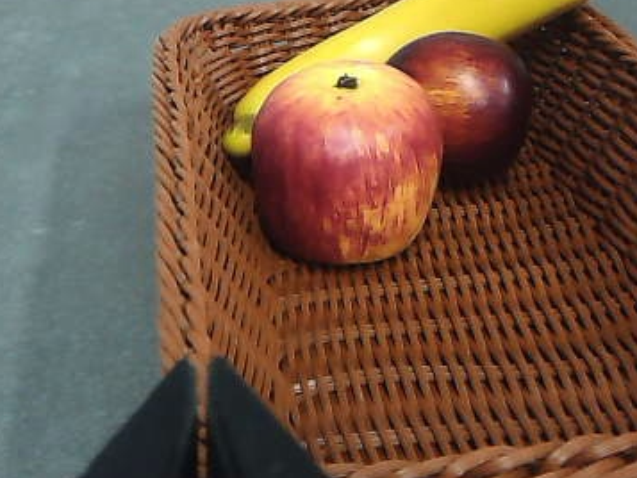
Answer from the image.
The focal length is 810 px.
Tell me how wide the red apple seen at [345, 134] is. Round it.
7 centimeters
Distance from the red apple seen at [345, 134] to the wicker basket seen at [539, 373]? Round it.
10 centimeters
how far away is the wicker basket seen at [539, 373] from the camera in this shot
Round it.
25 centimeters
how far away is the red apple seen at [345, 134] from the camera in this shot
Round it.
27 centimeters
